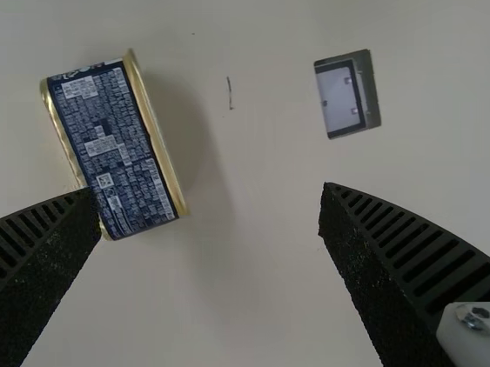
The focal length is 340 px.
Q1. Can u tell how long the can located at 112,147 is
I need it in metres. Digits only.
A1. 0.091

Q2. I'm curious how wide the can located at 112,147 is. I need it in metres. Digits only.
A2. 0.049

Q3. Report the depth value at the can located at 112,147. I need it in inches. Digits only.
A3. 7.0

